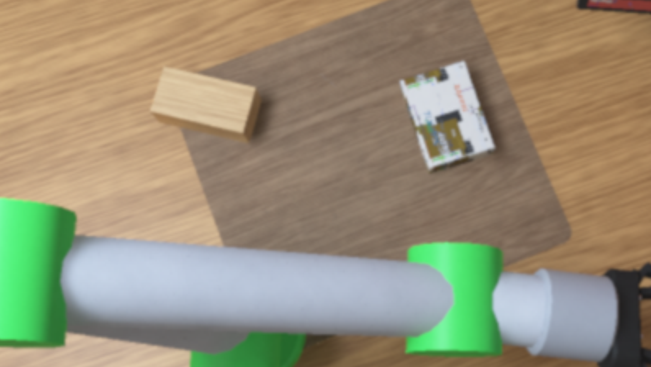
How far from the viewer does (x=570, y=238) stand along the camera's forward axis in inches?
44.04

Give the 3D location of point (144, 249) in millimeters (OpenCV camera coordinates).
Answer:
(-122, 45, 784)

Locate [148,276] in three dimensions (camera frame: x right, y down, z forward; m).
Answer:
(-0.119, 0.062, 0.775)

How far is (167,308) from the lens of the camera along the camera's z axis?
0.785 m

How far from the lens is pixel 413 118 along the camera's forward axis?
112.8 cm

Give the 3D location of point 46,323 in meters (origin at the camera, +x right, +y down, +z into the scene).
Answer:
(-0.174, 0.088, 0.727)

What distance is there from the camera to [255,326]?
83.2cm

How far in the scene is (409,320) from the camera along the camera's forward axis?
2.925 ft

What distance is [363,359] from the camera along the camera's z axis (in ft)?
3.641

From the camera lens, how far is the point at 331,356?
1.113 meters

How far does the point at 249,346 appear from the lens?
987 mm

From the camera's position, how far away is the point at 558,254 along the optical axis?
111.6 cm
